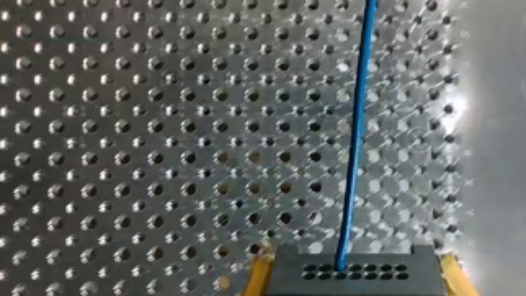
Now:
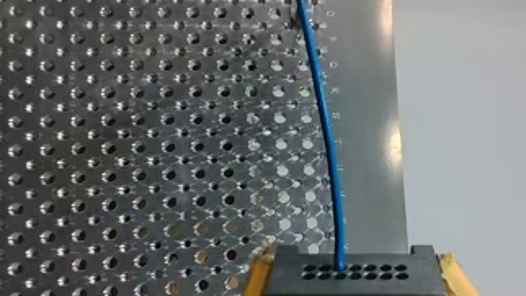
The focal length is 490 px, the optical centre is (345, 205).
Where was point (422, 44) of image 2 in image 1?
out of view
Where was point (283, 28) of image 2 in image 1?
out of view
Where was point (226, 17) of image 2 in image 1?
out of view
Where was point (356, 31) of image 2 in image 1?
out of view
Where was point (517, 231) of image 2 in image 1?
out of view
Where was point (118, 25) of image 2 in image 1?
out of view
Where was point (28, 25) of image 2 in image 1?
out of view
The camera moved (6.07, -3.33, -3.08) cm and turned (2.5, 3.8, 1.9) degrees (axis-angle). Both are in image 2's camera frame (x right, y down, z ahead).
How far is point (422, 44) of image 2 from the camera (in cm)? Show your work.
Match in image 1: out of view, so can't triangulate
Depth by eye: about 40.3 cm
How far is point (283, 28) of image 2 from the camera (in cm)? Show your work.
Match in image 1: out of view, so can't triangulate
Depth by eye: about 37.6 cm
